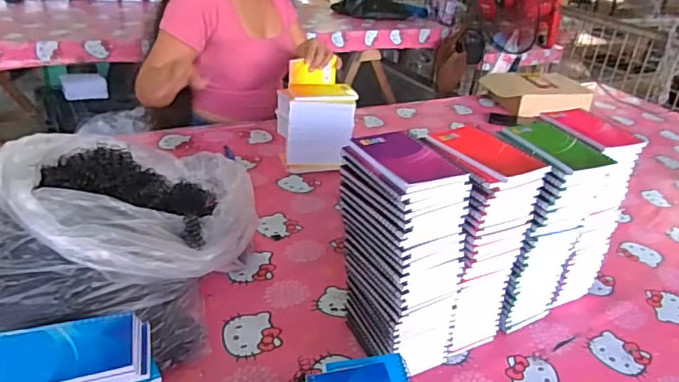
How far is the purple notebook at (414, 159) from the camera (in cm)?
58.2
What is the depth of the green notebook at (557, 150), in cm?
66.8
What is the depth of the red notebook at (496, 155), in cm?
61.7
